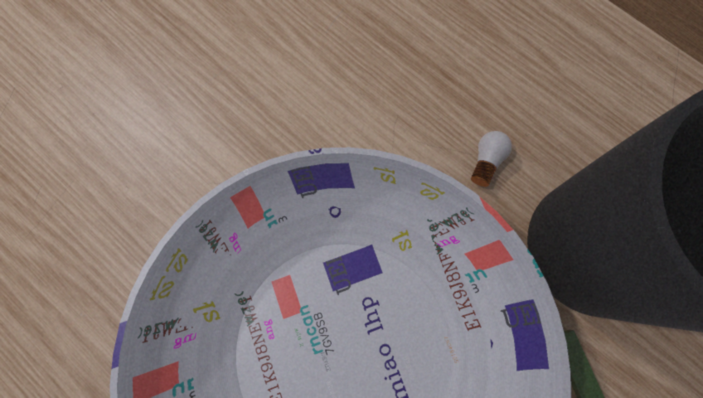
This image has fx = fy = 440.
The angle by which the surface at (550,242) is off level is 87 deg.
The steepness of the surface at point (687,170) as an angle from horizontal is 87 deg.
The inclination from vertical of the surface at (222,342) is 52 deg.
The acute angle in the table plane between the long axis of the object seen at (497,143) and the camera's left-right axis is 64 deg.
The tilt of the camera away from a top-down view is 13 deg.
